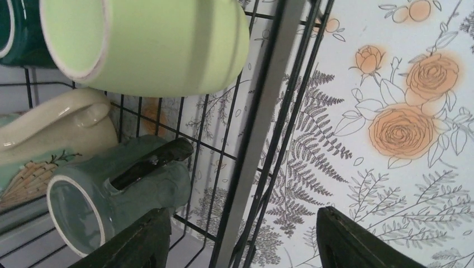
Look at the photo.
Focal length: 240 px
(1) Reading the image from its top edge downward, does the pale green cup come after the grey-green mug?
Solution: No
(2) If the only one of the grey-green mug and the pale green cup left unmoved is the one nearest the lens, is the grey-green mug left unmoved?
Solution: No
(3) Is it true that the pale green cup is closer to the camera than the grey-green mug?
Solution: Yes
